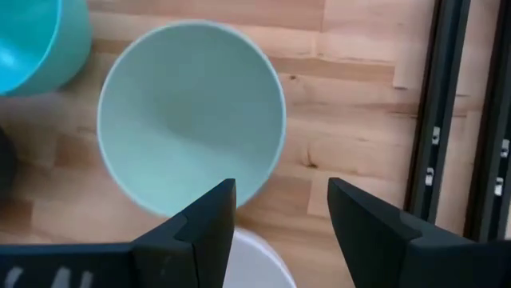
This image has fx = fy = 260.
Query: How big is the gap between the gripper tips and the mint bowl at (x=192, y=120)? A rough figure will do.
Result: 7 inches
